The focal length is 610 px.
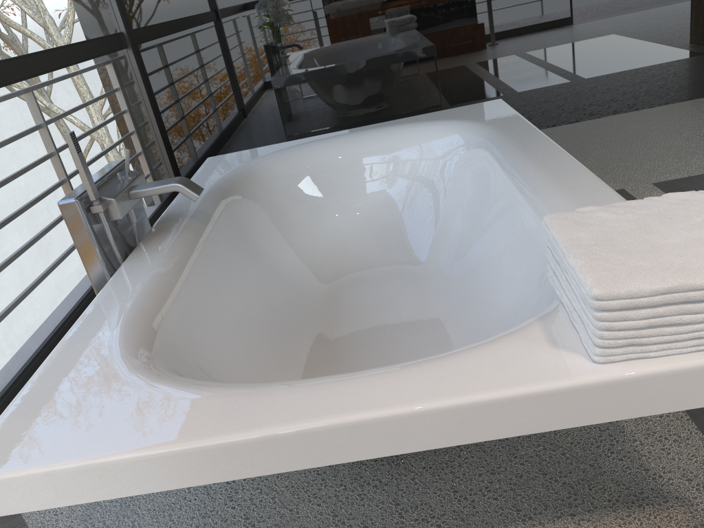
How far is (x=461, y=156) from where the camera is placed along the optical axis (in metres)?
2.34

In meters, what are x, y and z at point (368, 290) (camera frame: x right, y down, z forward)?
(0.06, 0.12, 2.31)

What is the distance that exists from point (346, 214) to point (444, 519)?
1472 mm

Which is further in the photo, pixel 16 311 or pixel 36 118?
pixel 36 118

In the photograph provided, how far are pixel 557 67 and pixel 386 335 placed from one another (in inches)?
98.3

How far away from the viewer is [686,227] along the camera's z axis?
98 cm

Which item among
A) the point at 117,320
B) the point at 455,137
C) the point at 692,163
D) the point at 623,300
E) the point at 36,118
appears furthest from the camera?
the point at 36,118

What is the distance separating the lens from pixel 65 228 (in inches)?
141

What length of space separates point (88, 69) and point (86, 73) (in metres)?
1.70

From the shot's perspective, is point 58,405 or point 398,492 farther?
point 398,492

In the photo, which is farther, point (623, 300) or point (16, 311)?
point (16, 311)

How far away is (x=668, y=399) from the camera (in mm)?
903

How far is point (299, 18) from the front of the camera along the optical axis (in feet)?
11.8

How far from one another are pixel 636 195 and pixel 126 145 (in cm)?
529

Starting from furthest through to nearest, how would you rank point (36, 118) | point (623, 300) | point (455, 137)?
point (36, 118) > point (455, 137) > point (623, 300)

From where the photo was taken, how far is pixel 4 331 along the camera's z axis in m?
2.94

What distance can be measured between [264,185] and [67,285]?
167 centimetres

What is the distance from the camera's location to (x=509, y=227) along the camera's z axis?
5.82 feet

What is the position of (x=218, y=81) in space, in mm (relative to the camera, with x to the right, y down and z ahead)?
(-822, -1085, 3749)

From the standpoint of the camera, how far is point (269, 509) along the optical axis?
146 centimetres

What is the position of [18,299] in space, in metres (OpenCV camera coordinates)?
(-2.31, 0.29, 4.22)

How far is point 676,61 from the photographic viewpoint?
370 centimetres

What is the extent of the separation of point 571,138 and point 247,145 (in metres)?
1.99
